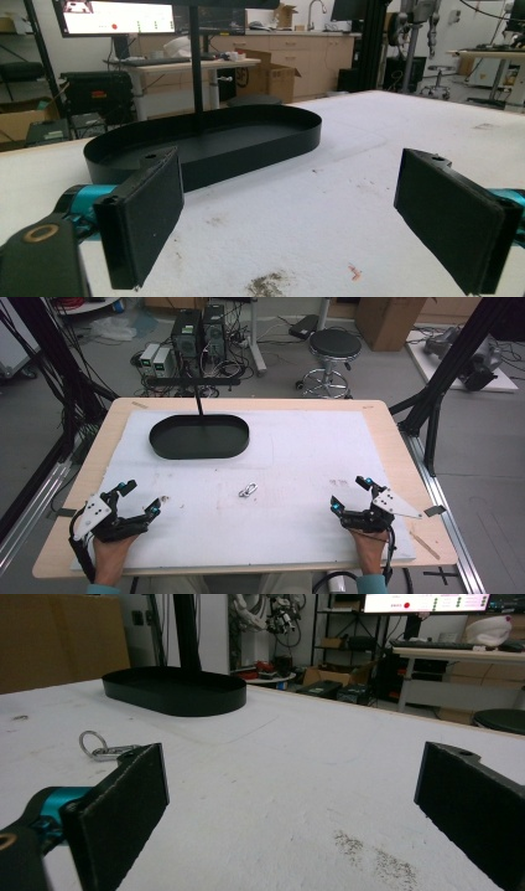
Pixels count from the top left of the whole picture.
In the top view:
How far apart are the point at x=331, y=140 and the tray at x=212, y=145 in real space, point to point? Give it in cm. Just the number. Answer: 16.6
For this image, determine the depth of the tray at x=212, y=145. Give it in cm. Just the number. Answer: 36.0
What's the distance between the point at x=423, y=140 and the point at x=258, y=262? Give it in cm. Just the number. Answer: 32.4
